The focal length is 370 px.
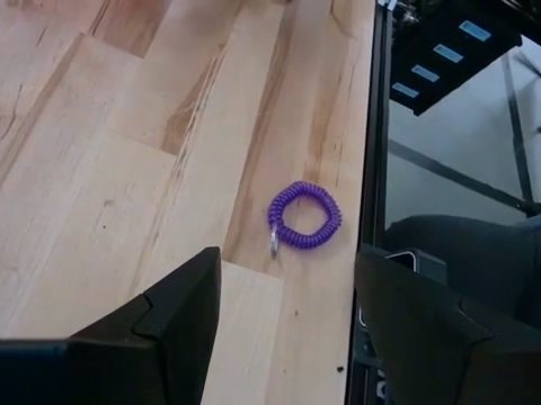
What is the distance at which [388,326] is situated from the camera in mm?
85

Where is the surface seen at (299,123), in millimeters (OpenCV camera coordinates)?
(22, -61, 283)

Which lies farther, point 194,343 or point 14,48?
point 14,48

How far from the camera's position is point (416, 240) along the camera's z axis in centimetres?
64.9

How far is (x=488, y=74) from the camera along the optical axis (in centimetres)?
211.9

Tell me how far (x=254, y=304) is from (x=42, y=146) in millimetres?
151

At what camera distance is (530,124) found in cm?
209.7

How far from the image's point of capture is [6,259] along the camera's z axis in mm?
173

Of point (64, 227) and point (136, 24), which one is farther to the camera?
point (136, 24)

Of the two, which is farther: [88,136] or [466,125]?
[466,125]

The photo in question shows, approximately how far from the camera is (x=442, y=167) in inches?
64.92

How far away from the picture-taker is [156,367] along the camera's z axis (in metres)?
0.056

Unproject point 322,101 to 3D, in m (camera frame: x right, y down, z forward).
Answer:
(0.043, -0.083, 0.303)

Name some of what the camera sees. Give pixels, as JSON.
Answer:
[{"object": "purple coil band", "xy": [302, 219]}]

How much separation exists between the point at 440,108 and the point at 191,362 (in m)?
1.983

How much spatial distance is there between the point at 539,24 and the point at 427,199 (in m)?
1.112

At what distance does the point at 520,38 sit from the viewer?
1.637 ft

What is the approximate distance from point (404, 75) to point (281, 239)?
455 millimetres
